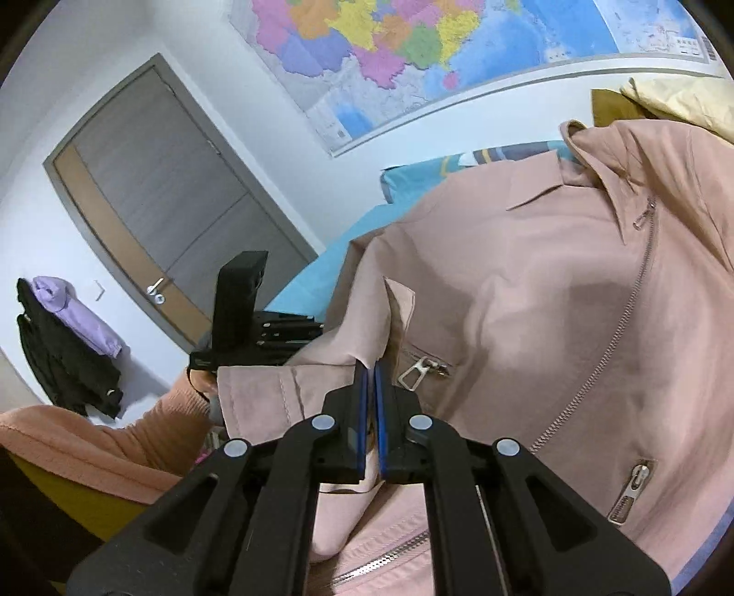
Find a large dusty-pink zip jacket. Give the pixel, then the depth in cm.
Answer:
(527, 284), 20.0 cm

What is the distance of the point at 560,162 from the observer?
0.839 ft

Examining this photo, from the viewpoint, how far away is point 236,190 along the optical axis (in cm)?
134.1

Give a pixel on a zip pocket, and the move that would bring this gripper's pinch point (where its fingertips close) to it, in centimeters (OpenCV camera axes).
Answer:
(424, 366), offset (4.5, 1.5, 9.5)

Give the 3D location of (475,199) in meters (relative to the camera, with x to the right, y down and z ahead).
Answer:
(0.138, -0.133, 0.327)

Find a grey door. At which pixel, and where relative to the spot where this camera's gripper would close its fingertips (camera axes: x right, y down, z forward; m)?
(174, 201), offset (-1.036, -0.583, 1.075)

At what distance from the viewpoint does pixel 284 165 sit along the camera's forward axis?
1119 mm

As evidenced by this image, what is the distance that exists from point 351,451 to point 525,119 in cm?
44.8

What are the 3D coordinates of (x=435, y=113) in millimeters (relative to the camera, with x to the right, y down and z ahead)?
(123, -339, 415)

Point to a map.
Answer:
(413,50)

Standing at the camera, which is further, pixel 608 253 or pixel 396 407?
pixel 608 253

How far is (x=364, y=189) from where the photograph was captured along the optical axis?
82.6 centimetres

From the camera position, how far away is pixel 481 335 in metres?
0.212

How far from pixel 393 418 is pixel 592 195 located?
28.9 cm

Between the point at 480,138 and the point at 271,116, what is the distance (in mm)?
808

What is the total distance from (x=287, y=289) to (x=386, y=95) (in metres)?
0.445

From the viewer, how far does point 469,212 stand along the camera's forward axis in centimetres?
31.4

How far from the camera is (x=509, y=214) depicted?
274 mm

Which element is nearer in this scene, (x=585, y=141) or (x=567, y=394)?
(x=567, y=394)

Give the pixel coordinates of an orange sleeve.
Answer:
(117,437)

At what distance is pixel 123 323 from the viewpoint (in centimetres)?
126.3

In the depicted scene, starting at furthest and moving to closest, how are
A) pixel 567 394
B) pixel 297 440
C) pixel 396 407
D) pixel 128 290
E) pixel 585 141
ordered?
pixel 128 290
pixel 585 141
pixel 567 394
pixel 396 407
pixel 297 440
